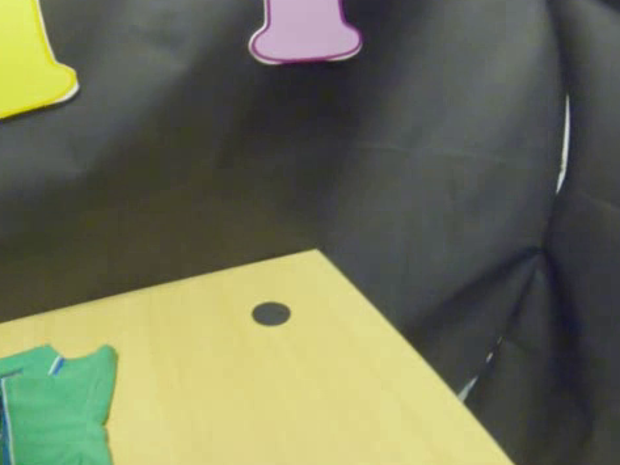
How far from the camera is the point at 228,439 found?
36.4 centimetres

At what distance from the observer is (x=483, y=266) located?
2.139ft

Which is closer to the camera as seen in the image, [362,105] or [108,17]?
[108,17]

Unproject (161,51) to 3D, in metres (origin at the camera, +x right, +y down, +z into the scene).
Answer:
(-0.157, -0.255, 0.440)

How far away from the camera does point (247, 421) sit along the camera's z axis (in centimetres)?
38.8

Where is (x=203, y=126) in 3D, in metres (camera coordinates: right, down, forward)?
(-0.126, -0.157, 0.509)

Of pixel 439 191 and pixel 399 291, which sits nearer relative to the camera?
pixel 439 191

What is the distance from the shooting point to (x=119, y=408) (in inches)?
15.43

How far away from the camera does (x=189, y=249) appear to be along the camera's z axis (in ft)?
2.038

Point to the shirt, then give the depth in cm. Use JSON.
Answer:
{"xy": [55, 423], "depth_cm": 35.0}

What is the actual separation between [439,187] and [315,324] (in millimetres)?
301

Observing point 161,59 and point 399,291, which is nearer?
point 161,59

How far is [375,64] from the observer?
53.6cm

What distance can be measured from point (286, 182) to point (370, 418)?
15.00 inches

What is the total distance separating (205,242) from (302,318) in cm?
20.1

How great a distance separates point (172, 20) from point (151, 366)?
0.487m

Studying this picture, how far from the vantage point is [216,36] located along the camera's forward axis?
450 millimetres

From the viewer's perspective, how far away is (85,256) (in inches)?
21.27

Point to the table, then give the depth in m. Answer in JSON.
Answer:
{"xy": [226, 410], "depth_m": 0.402}
